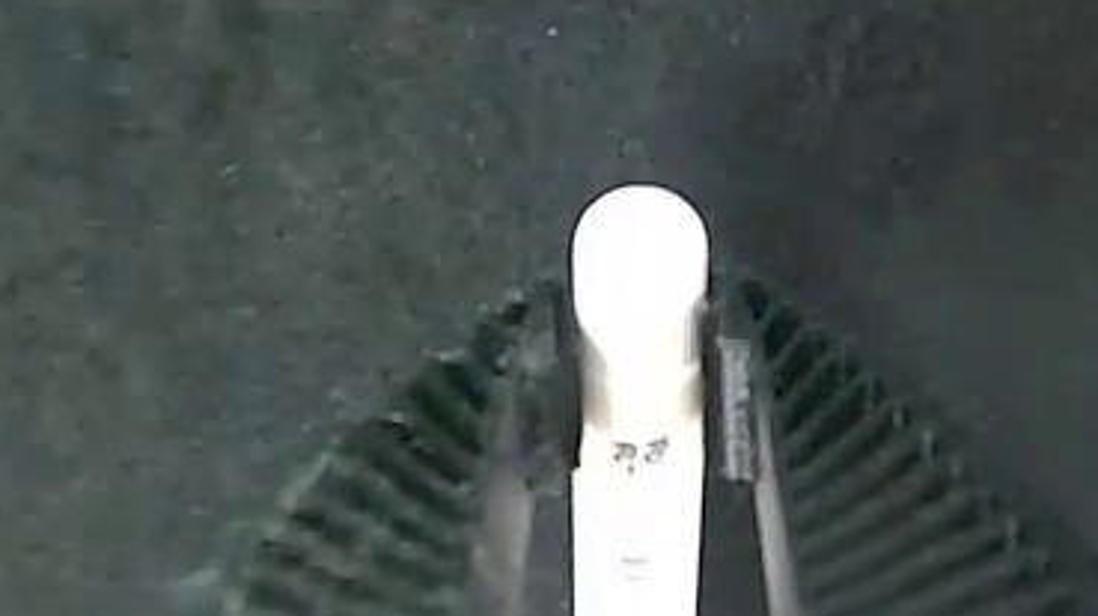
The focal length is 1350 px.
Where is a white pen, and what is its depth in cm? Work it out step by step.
Location: (638, 430)
Edge pixels: (572, 528), (700, 528)
Size in pixels = 700 - 572 = 128 px
Real size ≈ 1.3 cm
Depth = focal length · real size / size in pixels = 1350 · 1.3 / 128 = 13.7 cm
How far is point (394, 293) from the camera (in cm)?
14.2
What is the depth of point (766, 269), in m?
0.14
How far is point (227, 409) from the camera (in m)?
0.15
